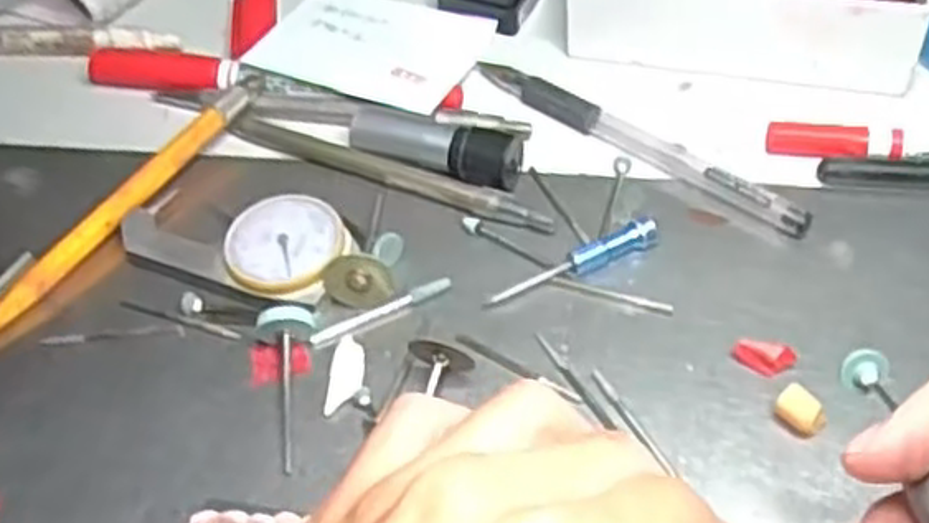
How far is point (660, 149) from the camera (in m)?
0.369
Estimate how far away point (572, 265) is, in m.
0.336
